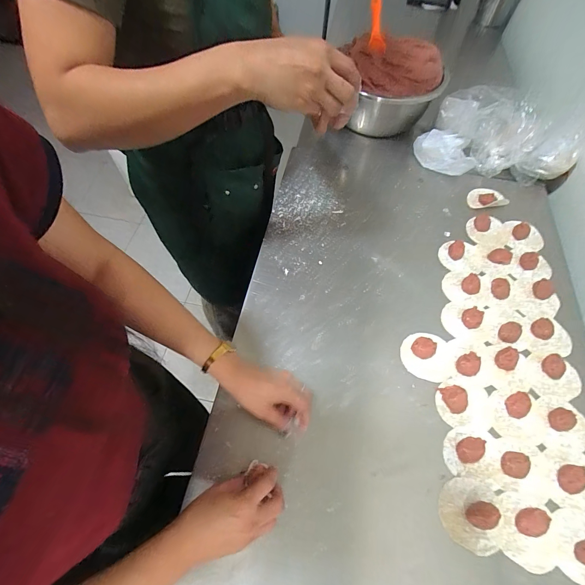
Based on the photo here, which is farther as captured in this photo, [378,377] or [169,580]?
[378,377]

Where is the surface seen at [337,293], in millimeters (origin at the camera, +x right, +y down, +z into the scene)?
(83, 2, 581)

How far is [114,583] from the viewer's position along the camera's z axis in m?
0.28

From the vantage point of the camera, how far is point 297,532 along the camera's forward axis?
403 mm

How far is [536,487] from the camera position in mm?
435

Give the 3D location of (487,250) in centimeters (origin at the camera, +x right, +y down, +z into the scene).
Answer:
(39.0, -8.4, 63.0)

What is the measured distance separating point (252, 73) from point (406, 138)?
1.862 ft

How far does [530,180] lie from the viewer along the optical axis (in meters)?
0.71

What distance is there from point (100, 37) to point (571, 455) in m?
0.82

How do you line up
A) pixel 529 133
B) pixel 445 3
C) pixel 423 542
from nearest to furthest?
pixel 423 542 < pixel 529 133 < pixel 445 3

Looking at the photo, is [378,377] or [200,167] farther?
[200,167]

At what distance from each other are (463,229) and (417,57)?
43.3 centimetres

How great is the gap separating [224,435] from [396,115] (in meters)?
0.75

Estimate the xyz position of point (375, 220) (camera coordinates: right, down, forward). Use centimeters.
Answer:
(17.5, -15.2, 66.7)

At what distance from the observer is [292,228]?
65.5cm

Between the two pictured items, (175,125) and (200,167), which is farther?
(200,167)

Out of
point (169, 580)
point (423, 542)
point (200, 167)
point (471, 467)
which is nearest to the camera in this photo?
point (169, 580)

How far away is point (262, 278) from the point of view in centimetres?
59.1

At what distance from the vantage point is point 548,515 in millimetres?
414

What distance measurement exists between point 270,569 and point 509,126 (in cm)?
88.9

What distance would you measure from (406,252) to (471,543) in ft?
1.49

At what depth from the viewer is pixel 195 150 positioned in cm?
55.8

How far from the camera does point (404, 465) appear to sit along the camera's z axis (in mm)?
445
